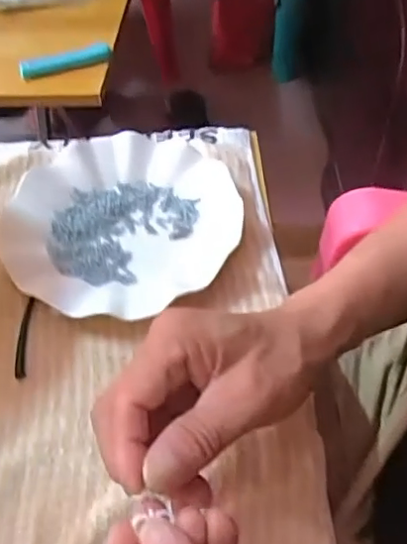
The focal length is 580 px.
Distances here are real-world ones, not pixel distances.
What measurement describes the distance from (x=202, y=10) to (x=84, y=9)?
24.37 inches

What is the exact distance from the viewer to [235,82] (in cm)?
149.3

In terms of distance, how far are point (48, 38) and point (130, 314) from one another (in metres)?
0.434

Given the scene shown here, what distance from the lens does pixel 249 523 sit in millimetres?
312

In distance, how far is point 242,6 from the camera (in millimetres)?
1275

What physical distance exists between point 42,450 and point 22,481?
21 mm

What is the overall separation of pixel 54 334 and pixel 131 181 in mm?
152

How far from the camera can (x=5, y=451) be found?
34.2 cm

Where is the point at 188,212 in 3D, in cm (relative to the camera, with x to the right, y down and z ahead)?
(-1.3, -4.7, 45.7)

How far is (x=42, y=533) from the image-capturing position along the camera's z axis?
0.317 metres

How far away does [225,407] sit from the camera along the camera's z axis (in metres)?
0.262

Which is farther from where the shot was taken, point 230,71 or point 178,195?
point 230,71

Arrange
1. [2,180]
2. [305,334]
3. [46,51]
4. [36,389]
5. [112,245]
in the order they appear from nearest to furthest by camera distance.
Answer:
[305,334]
[36,389]
[112,245]
[2,180]
[46,51]

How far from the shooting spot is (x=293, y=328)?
297 mm

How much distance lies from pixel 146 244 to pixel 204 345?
0.192 m

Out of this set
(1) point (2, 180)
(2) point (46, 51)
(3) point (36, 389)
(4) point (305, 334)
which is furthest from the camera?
(2) point (46, 51)

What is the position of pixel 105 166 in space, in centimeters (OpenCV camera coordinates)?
(-8.4, -9.0, 48.6)

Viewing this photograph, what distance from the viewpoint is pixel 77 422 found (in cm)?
35.7

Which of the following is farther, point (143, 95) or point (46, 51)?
point (143, 95)

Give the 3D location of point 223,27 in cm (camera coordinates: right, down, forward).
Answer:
(4.2, -55.5, 131.9)

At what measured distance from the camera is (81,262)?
431 mm

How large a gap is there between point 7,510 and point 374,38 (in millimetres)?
1532

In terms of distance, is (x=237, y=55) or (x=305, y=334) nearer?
(x=305, y=334)
